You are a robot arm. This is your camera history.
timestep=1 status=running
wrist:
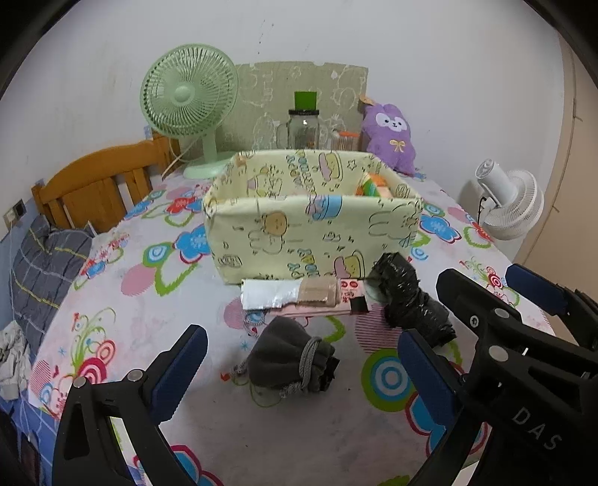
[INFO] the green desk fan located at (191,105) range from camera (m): 0.332
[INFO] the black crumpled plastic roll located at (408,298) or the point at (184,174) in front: black crumpled plastic roll located at (408,298)
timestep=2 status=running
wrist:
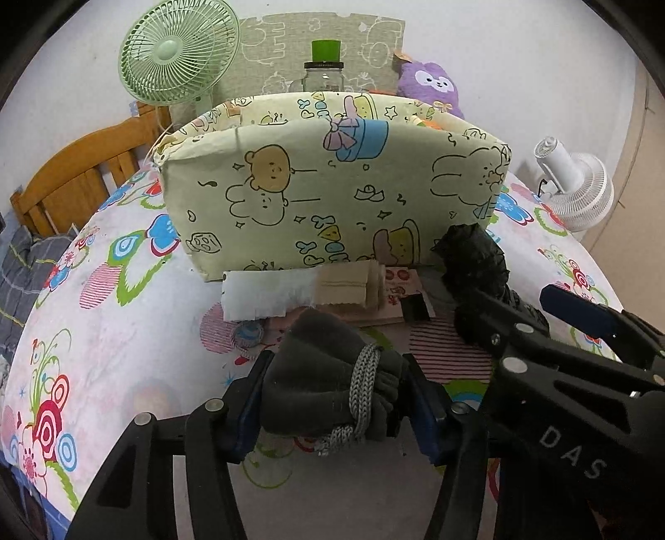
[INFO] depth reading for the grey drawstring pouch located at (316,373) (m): 0.090
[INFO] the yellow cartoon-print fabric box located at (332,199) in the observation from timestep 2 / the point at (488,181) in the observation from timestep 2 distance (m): 0.091
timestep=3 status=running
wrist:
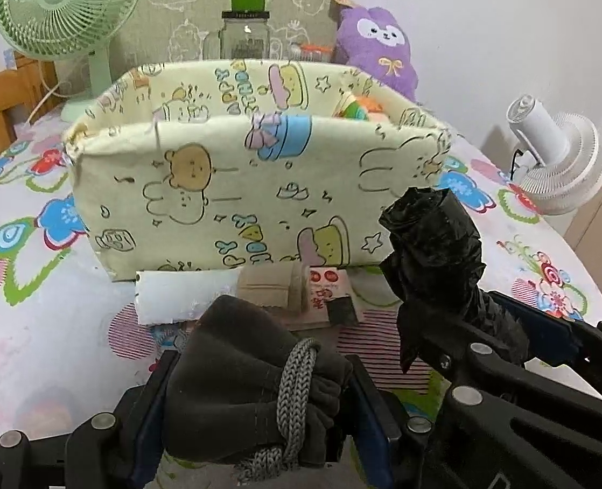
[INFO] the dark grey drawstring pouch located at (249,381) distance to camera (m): 0.085
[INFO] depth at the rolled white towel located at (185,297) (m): 0.154
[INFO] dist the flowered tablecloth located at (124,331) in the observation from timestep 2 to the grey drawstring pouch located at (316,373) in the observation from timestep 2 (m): 0.147
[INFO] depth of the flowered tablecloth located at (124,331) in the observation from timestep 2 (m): 0.133
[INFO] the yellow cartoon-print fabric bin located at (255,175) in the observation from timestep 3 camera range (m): 0.147
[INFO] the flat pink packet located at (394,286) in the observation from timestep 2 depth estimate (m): 0.151
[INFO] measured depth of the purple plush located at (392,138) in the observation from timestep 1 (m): 0.485
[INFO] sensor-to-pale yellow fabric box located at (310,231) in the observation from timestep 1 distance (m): 0.190
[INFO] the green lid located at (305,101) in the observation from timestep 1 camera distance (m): 0.426
